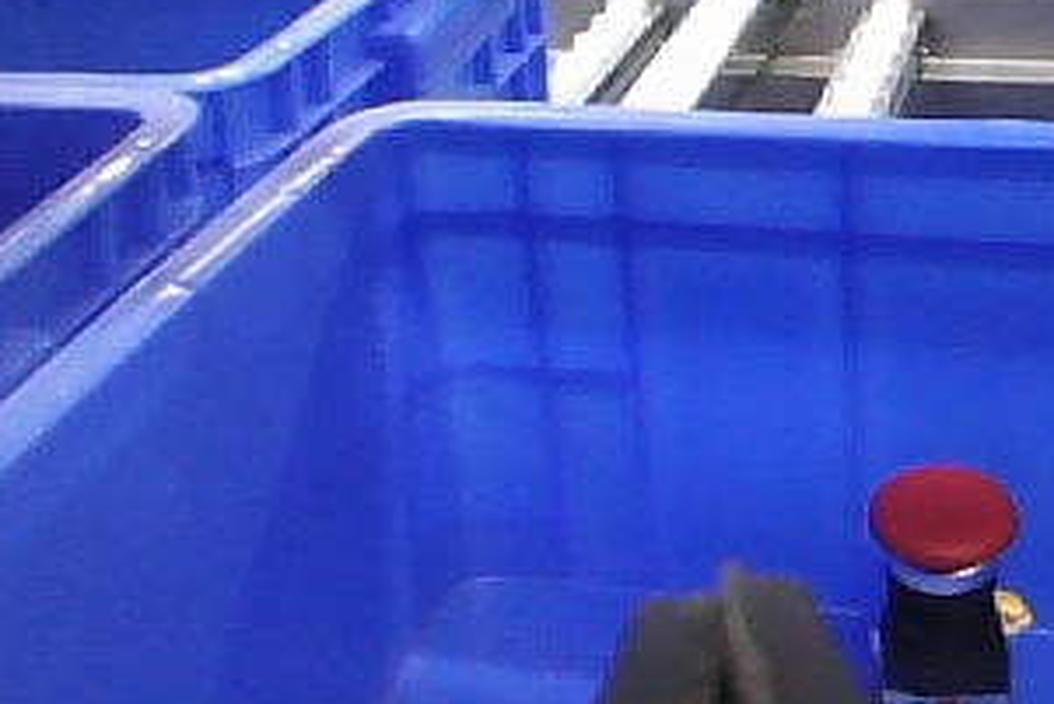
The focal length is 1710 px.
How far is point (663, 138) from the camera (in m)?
0.450
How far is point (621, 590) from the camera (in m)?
0.518
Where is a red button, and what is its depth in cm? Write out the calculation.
Location: (947, 516)
Edge pixels: (870, 520), (1017, 520)
Size in the image = 1017 - 870 = 147 px
Real size: about 3.6 cm
Depth = focal length * real size / size in the image = 1710 * 3.6 / 147 = 41.9 cm
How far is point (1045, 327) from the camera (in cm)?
44.7
